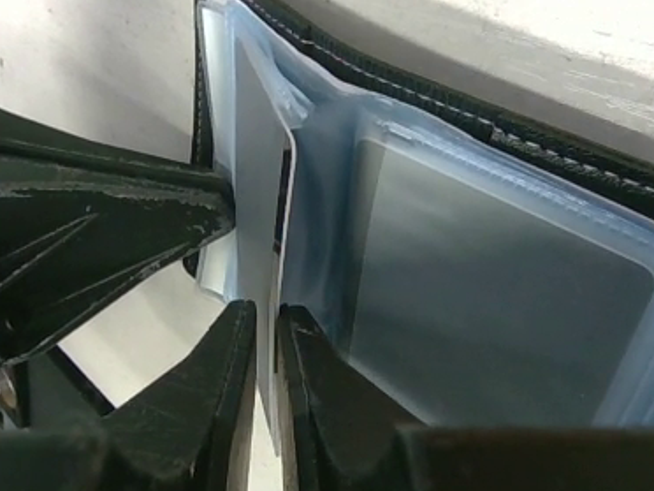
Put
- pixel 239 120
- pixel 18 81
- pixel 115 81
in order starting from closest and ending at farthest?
pixel 239 120
pixel 115 81
pixel 18 81

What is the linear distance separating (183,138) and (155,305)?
0.077m

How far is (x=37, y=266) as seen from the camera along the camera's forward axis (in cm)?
18.3

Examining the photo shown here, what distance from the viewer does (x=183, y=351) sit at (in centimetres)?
25.6

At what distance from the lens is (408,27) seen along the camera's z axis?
0.468 feet

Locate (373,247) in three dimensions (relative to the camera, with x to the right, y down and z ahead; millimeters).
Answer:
(11, 0, 165)

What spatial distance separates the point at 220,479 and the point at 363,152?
3.74 inches

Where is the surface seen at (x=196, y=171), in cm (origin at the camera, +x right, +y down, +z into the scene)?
(-3.6, -2.0, 18.9)

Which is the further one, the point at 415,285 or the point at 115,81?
the point at 115,81

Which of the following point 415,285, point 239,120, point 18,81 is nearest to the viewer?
point 415,285

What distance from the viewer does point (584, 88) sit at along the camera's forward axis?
122 mm

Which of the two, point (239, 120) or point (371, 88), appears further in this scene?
point (239, 120)

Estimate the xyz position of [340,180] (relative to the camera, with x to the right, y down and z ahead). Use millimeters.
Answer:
(3, -15, 161)

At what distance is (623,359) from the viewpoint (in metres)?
0.129

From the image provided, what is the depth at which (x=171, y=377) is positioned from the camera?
0.320 ft

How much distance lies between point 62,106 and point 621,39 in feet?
0.707

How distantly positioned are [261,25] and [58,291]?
0.303 ft

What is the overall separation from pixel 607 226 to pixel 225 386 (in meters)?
0.071

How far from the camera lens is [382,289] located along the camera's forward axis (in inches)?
6.60

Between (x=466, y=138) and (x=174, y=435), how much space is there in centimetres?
8.4

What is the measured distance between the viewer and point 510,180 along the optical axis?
13.1cm

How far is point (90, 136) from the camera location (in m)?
0.257

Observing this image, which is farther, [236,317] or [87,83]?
[87,83]
